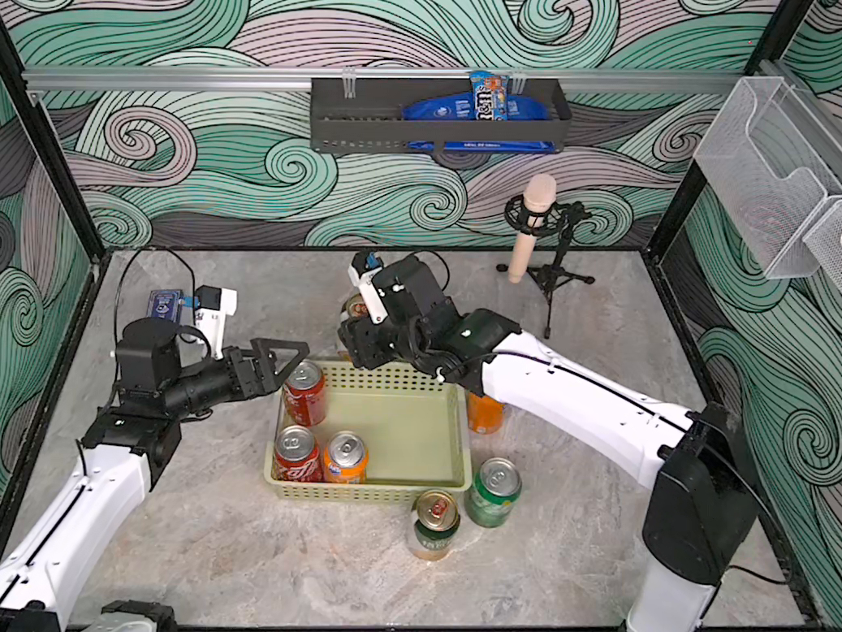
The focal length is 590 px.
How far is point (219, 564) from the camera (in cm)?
83.7
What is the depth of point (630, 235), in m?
1.260
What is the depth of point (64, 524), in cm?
48.7
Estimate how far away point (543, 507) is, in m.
0.888
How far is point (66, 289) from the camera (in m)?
1.171
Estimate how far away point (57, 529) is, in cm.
48.1
